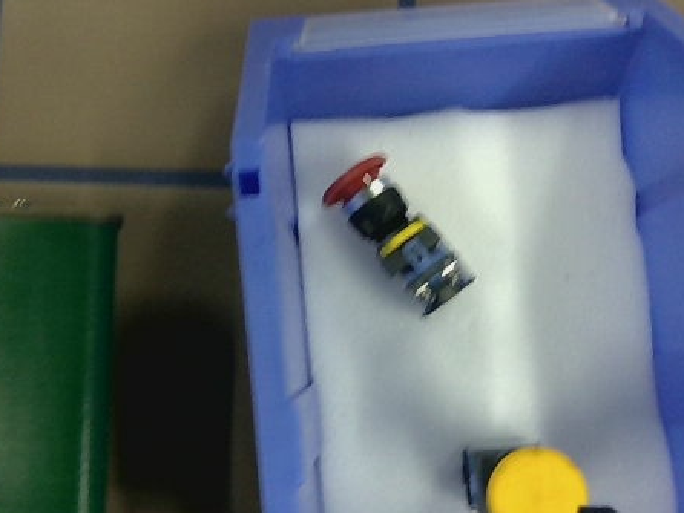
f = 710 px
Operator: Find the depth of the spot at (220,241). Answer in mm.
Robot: 415
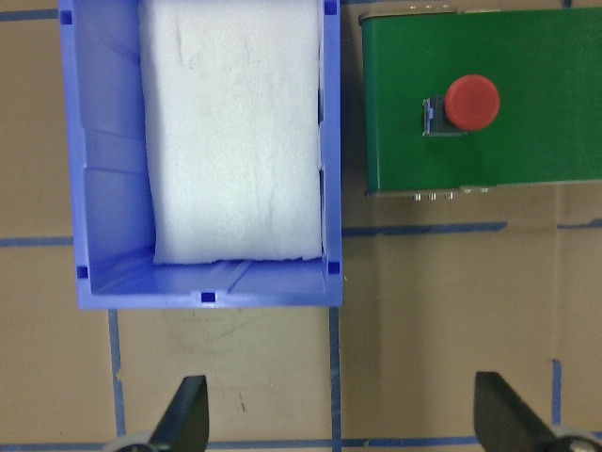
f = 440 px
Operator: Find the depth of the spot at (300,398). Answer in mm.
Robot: 482
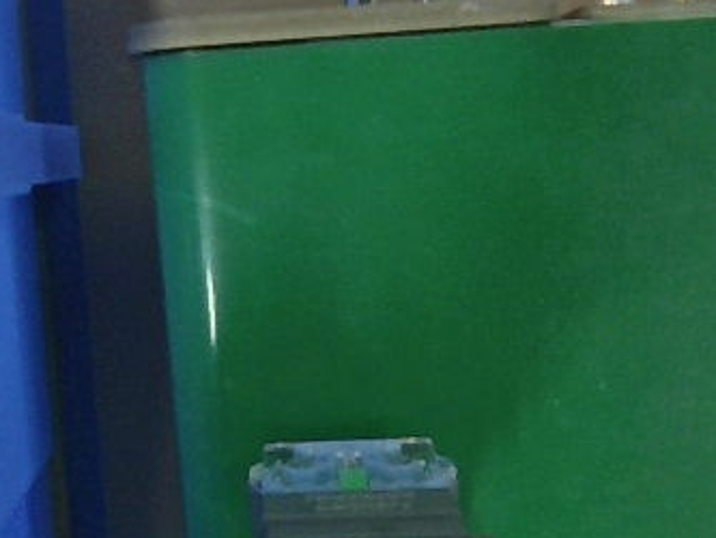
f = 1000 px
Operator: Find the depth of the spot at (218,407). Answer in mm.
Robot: 196
